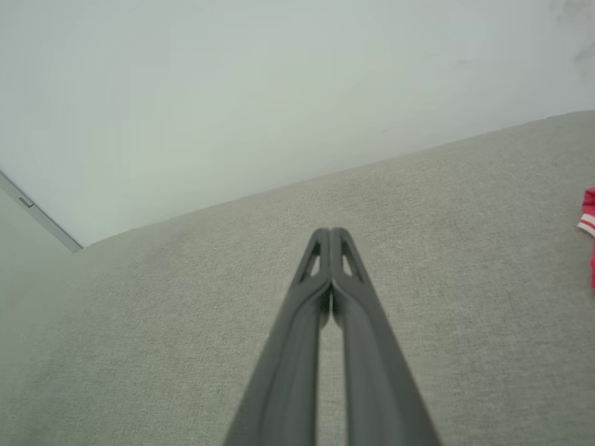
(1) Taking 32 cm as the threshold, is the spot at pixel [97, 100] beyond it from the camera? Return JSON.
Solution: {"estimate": true}
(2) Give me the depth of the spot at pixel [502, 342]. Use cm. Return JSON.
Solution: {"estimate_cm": 19}
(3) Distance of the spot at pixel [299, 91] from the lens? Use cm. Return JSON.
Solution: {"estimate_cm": 60}
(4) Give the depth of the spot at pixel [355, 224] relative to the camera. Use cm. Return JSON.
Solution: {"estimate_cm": 35}
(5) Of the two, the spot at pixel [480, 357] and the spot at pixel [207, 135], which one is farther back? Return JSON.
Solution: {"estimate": "spot at pixel [207, 135]"}
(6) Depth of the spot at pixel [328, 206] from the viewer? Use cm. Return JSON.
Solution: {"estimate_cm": 41}
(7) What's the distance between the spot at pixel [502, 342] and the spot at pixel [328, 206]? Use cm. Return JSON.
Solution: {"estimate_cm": 26}
